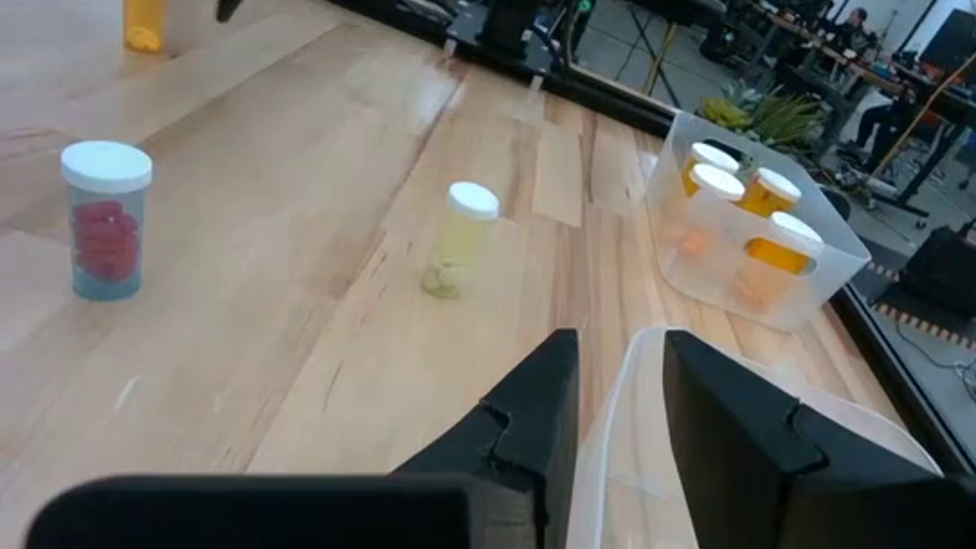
Q: Which way must you shift to be aligned with the pale yellow bottle at (474, 204): left or right?
A: Left.
Q: What's the spacing between the jaw tips and the white ribbed cap at (713, 179)?
A: 14.9 inches.
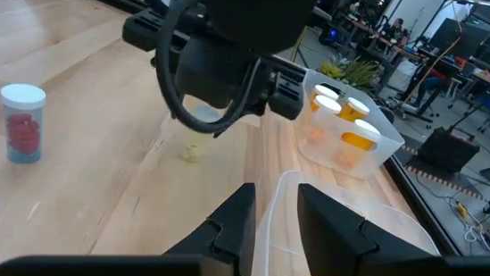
Q: Which way must you shift to be aligned with the white cap at (23, 96): left or right?
A: Left.
